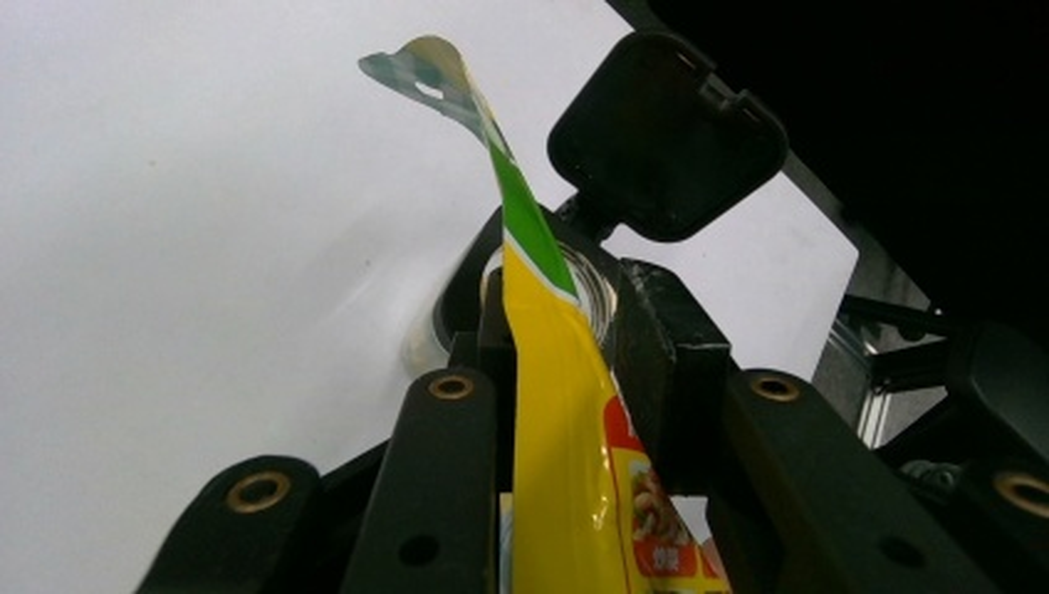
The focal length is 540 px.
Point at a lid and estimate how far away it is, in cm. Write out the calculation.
Position in the image: (669, 137)
Opposite edges: (588, 83), (735, 204)
Size in pixels = sqrt((735 - 588)^2 + (204 - 83)^2) = 190 px
Actual size: about 7.2 cm
Depth = focal length * actual size / size in pixels = 540 * 7.2 / 190 = 20.5 cm
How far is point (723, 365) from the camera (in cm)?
7.9
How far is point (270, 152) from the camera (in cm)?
27.2
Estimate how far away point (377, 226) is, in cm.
28.3
